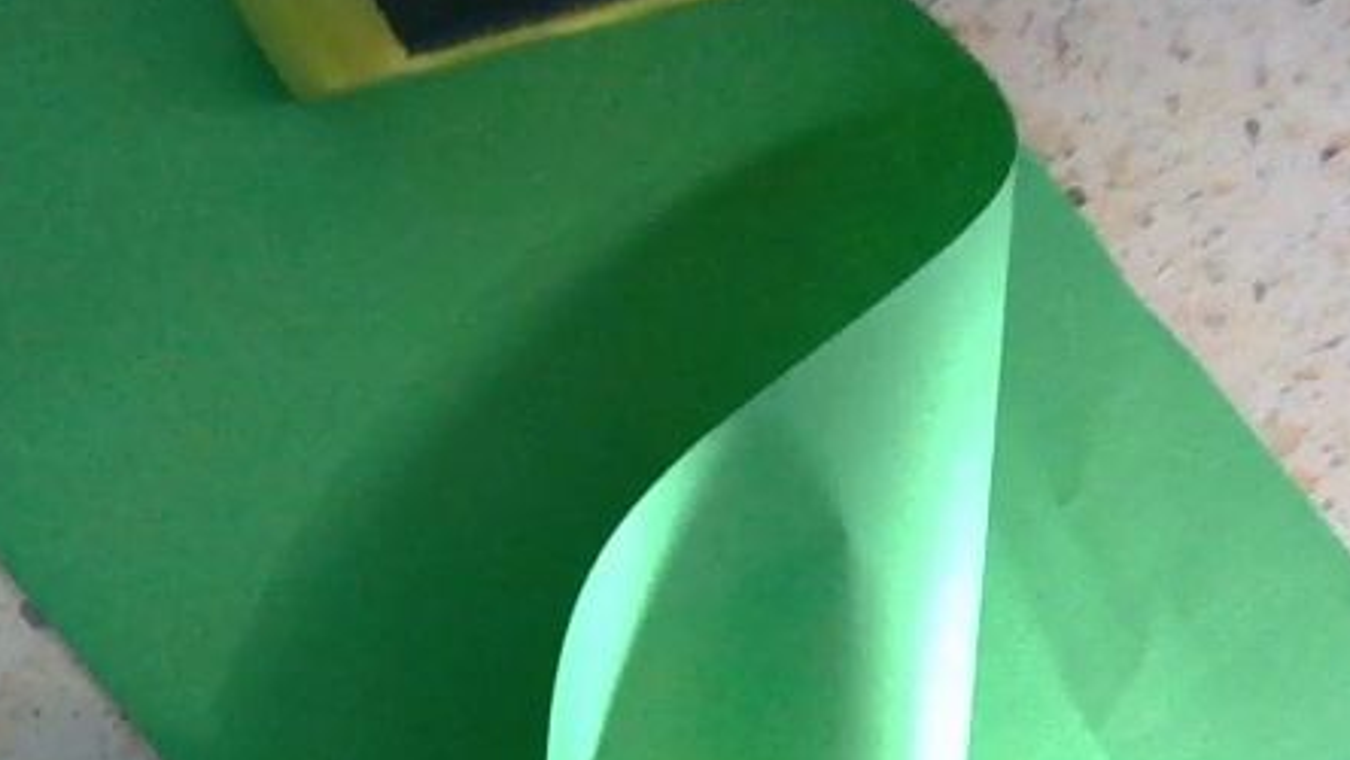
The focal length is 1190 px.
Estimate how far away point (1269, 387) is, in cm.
12.0
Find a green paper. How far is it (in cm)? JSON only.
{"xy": [302, 396], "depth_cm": 10.5}
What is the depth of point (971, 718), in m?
0.112
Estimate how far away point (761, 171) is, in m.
0.114
